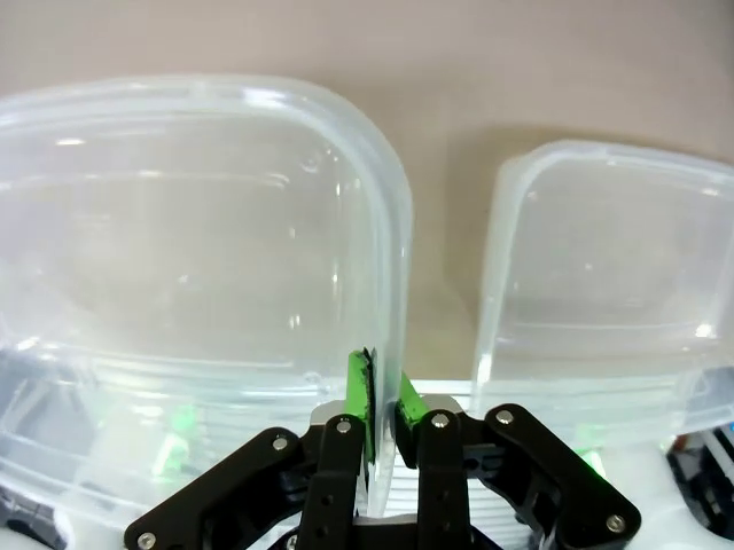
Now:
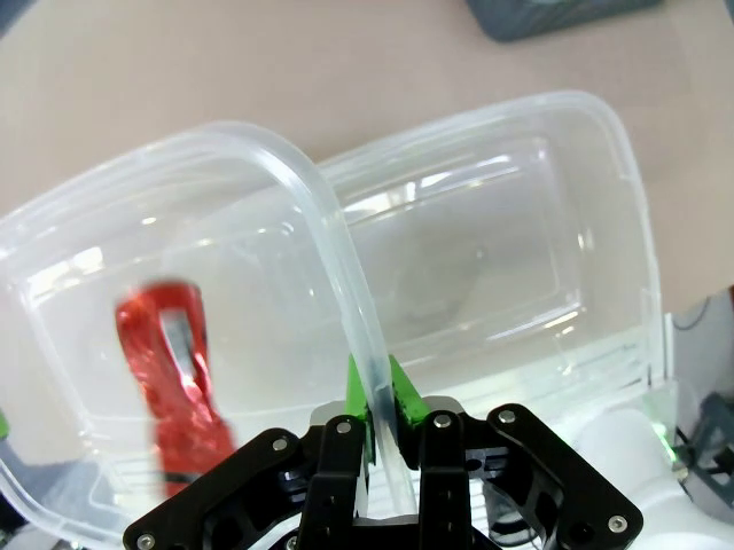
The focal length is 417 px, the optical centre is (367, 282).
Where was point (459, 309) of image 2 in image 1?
[644, 312]
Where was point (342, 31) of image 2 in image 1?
[674, 24]
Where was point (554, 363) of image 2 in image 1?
[671, 379]
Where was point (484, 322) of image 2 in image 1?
[652, 330]
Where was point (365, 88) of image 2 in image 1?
[673, 86]
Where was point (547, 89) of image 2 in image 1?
out of view
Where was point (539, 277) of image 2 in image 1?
[700, 308]
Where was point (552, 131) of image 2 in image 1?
out of view
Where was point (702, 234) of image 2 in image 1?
out of view
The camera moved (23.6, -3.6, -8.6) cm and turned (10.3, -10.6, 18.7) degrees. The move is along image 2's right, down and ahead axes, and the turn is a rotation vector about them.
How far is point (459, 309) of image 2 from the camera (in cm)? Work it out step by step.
In image 1: (644, 312)
Lens distortion: too large to triangulate
Estimated depth ≈ 35.8 cm
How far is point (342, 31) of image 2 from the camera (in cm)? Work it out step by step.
In image 1: (674, 24)
Lens distortion: too large to triangulate
Estimated depth ≈ 30.6 cm
